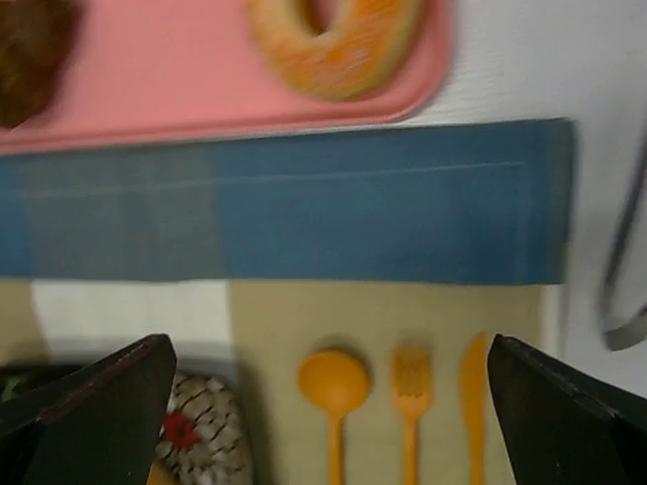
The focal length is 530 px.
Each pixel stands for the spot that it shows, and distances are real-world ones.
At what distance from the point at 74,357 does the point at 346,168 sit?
22.4cm

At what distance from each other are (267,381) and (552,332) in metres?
0.16

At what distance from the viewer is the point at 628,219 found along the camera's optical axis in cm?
25.2

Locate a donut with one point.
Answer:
(335, 16)

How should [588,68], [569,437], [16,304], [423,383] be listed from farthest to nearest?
1. [16,304]
2. [423,383]
3. [588,68]
4. [569,437]

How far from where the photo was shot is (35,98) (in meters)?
0.30

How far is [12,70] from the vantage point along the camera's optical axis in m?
0.28

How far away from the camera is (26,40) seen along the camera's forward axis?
0.28 metres

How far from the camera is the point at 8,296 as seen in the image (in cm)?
35.4

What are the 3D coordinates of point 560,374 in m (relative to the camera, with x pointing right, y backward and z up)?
(0.049, -0.106, -0.027)

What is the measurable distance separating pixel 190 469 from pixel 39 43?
26.6 centimetres

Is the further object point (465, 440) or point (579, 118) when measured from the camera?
point (465, 440)

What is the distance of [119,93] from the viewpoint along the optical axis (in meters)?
0.30

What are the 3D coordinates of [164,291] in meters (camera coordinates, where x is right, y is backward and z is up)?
(-0.097, -0.322, -0.030)

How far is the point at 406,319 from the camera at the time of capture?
28.6 cm

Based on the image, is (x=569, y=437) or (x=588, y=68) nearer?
(x=569, y=437)

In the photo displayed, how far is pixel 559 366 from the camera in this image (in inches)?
4.39

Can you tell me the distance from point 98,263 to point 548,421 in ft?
0.96
